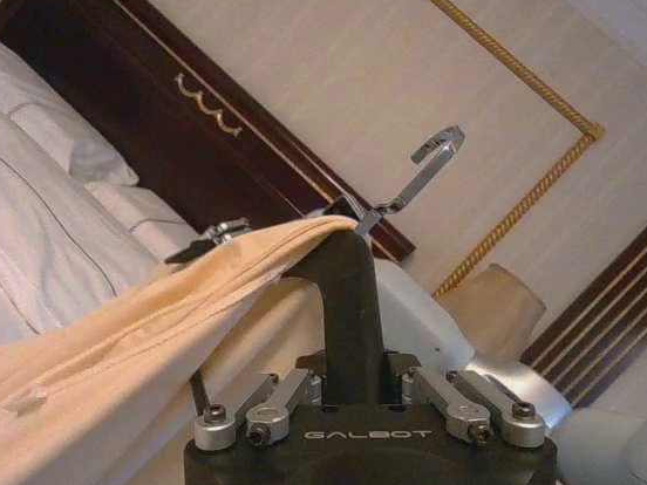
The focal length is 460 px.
Where along the depth axis is pixel x=581, y=55, counting from the camera? I need it in feet. Digits only. Answer: 5.8
1 ft — is pixel x=72, y=294 closer than that to the camera? Answer: No
Along the viewing direction, how far away is pixel x=404, y=151? I need it in feet. Digits only. Answer: 6.0
